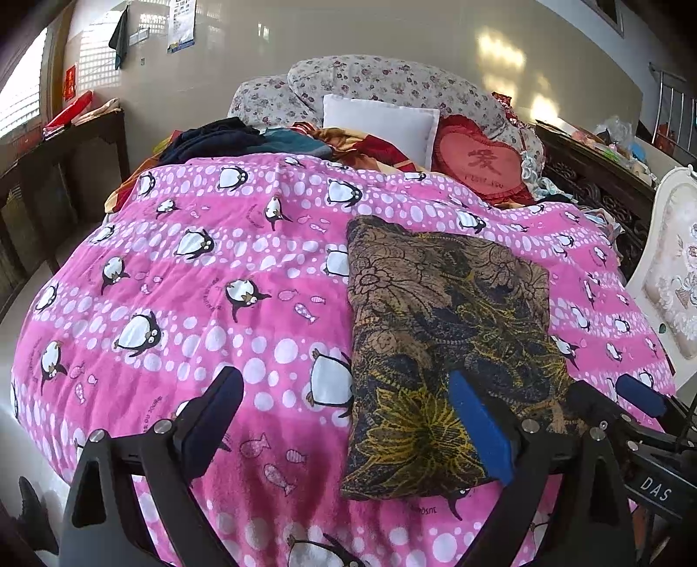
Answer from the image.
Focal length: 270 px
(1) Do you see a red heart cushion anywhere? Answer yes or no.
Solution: yes
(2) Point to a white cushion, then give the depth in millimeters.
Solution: (379,122), 739 millimetres
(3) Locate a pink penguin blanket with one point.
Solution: (217,279)
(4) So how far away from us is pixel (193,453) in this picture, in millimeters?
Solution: 62
